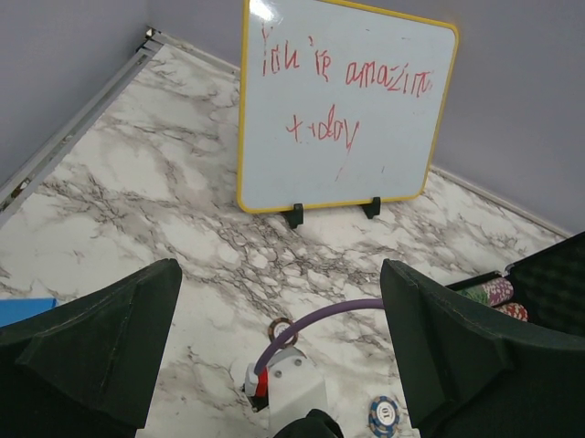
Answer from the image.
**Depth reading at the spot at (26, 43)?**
Depth: 40.6 centimeters.

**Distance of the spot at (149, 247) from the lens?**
The camera is 45.2 centimeters from the spot at (149, 247).

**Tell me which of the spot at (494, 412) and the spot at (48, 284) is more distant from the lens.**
The spot at (48, 284) lies farther out.

